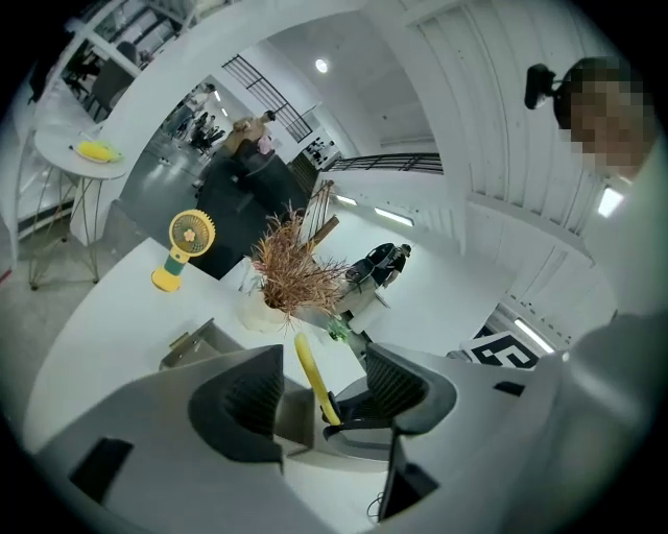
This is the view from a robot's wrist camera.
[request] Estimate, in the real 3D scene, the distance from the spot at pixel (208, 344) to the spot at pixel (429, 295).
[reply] 2.93 m
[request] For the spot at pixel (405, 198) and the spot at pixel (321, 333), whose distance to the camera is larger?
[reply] the spot at pixel (405, 198)
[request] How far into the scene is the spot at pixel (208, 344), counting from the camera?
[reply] 0.21 m
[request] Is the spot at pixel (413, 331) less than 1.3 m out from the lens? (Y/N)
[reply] N
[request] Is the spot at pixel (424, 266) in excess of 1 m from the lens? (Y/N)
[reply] Y
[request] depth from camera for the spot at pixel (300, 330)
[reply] 0.50 m
